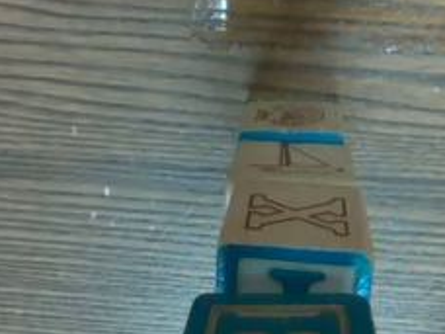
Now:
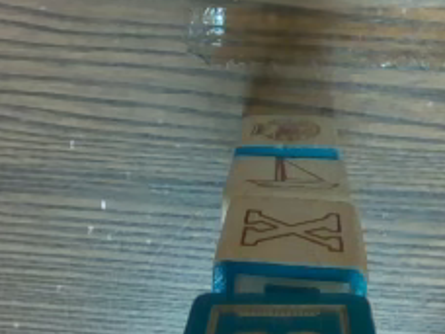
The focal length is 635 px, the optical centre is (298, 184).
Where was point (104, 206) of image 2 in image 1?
[107, 192]
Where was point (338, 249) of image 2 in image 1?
[344, 233]
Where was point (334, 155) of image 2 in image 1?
[340, 140]
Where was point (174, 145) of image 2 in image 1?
[177, 131]
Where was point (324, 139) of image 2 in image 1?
[330, 124]
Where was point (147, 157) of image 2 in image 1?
[150, 143]
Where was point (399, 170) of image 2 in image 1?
[404, 157]
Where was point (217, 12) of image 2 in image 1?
out of view
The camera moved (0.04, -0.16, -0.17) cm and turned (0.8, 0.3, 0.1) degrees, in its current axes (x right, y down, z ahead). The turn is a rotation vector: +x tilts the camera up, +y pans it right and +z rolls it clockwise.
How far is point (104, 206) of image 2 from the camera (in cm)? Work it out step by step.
Match in image 1: (107, 192)
Lens distortion: small
Without the rotation = (107, 192) rotated by (-0.8, -0.3, -0.1) degrees = (103, 201)
Parallax in y = 201 − 206 = -5 px, too small to triangulate
Estimated depth ≈ 21.5 cm
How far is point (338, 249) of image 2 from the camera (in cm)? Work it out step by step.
Match in image 1: (344, 233)
Lens distortion: small
Without the rotation = (344, 233) rotated by (-0.8, -0.3, -0.1) degrees = (341, 242)
Parallax in y = 242 − 249 = -7 px, too small to triangulate
Estimated depth ≈ 12.4 cm
